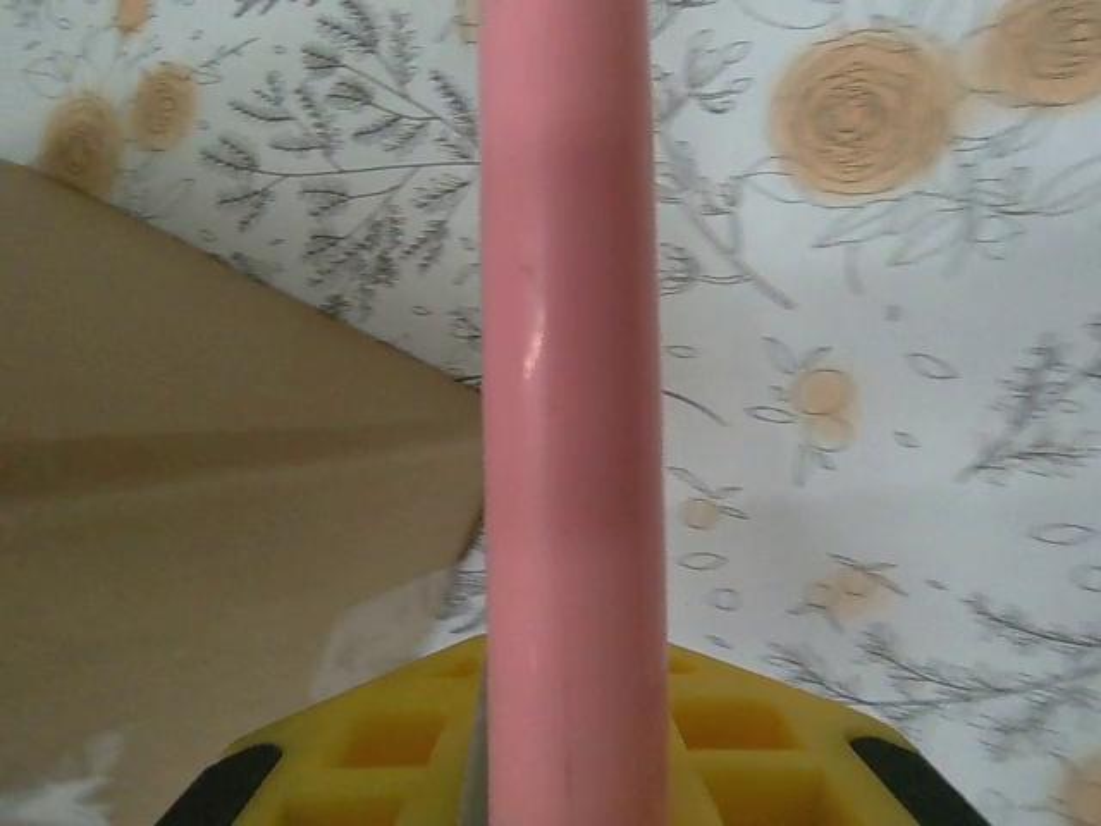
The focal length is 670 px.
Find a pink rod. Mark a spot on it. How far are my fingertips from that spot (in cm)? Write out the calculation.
Where the fingertips would meet: at (564, 668), depth ≈ 9.3 cm
Pink rod: at (578, 701), depth ≈ 4.6 cm
Forward = object depth - fingertip depth = 4.6 - 9.3 = -4.7 cm
Right of the fingertips ≈ 0.0 cm
Down from the fingertips ≈ -1.6 cm
Total distance = √(forward² + right² + down²) = √((-4.7)² + 0.0² + (-1.6)²) = 5.0 cm
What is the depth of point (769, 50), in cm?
16.3
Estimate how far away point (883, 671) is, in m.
0.16
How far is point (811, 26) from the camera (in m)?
0.16
